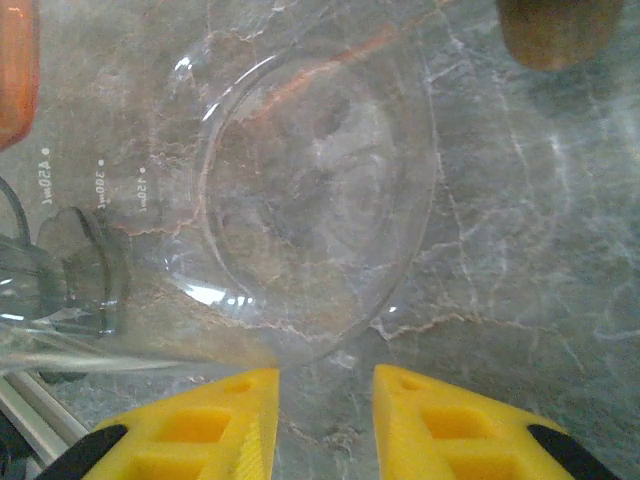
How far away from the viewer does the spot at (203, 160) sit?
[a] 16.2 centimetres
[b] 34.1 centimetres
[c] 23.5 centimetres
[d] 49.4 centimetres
a
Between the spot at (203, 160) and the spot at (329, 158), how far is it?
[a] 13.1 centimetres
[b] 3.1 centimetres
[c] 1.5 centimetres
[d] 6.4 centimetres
d
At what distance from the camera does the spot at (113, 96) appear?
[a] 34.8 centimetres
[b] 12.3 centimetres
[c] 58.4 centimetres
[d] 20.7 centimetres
d
